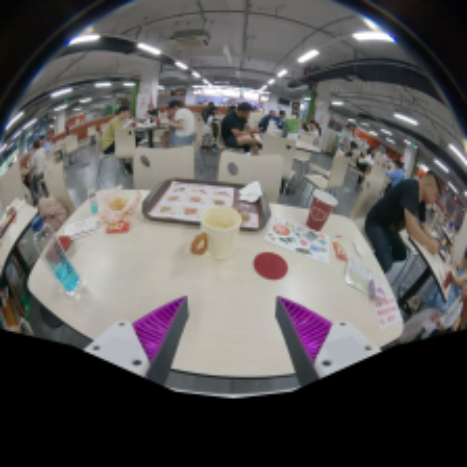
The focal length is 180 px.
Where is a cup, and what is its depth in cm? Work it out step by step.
Position in the image: (222, 219)
Opposite edges: (211, 253), (223, 209)
Apparent size = sqrt((223 - 211)**2 + (253 - 209)**2) = 46 px
Actual size ~ 11.3 cm
Distance = focal length * actual size / apparent size = 180 * 11.3 / 46 = 44.2 cm
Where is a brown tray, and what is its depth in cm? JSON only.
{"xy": [261, 207], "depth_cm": 62.2}
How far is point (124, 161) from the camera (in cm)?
234.7
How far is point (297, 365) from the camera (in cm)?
7.5
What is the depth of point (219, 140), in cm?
257.9
